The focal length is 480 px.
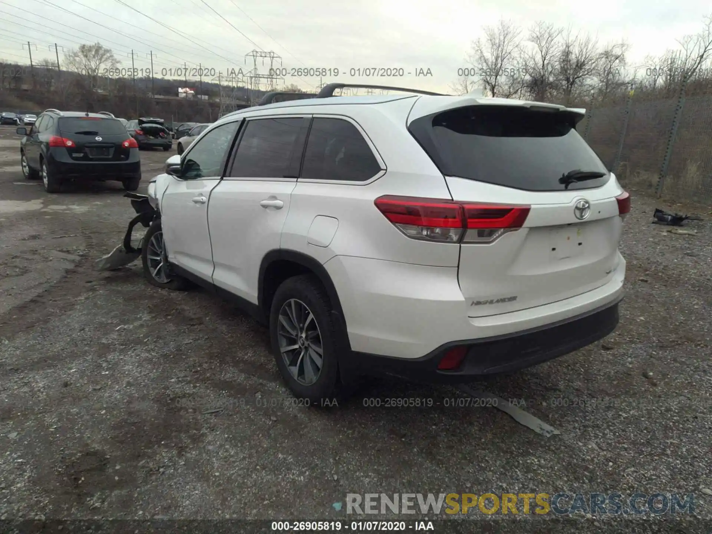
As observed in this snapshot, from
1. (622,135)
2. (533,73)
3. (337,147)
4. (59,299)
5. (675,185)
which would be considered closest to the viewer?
(337,147)

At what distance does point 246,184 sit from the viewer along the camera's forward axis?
3.47 m

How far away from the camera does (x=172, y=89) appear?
73.7 metres

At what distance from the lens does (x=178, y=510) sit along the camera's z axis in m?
2.25

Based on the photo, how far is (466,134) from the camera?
2467mm

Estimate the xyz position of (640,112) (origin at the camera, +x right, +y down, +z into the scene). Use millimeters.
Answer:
(7440, -4038, 12500)

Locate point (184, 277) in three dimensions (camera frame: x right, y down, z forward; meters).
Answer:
(-1.71, 0.11, 4.76)

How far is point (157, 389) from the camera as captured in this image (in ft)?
10.7

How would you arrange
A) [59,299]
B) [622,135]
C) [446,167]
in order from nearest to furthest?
[446,167]
[59,299]
[622,135]

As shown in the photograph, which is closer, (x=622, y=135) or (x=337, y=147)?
(x=337, y=147)

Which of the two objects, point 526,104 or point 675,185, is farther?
point 675,185

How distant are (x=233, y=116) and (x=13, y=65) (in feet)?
301

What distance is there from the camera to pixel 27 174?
12758 mm

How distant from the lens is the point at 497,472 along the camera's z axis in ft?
8.35

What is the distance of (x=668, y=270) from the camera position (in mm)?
5980

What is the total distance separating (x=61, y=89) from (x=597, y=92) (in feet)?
239

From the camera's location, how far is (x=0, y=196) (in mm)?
10141

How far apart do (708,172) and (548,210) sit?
9665 mm

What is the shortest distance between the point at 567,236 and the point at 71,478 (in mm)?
2853

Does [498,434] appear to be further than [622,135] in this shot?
No

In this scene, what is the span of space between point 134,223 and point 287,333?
11.0 feet

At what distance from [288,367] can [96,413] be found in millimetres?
1200

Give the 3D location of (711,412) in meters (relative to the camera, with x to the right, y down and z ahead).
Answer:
(2.29, 0.94, 3.09)
